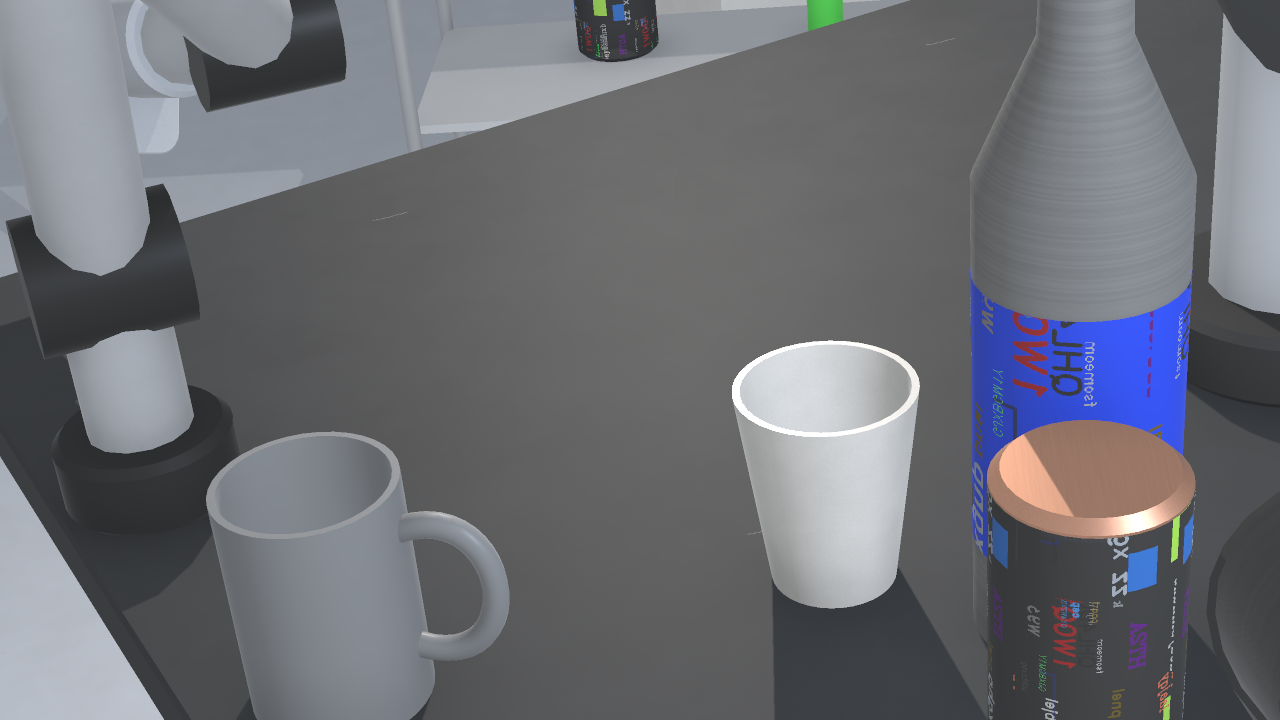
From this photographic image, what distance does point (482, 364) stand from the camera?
1007mm

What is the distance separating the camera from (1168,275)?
2.267ft

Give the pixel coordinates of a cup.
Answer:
(829,476)

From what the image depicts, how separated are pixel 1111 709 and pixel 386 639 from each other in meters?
0.260

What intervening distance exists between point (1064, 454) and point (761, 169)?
52.6 cm

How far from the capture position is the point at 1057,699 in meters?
0.675

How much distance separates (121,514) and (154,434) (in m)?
0.037

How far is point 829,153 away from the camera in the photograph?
3.893 ft

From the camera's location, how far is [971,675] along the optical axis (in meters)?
0.770

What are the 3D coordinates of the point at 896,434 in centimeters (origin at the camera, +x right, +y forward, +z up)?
(9.6, 77.3, -2.8)

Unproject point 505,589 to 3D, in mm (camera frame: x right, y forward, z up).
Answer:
(-49, 754, -84)

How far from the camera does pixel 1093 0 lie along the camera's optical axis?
658 mm

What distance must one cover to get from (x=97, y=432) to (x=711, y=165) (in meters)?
0.426

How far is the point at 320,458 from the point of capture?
2.568ft

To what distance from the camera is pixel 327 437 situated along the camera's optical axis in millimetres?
778

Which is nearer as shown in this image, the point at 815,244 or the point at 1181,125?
the point at 815,244

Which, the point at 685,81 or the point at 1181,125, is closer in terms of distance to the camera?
the point at 1181,125

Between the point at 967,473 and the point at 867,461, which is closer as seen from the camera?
the point at 867,461
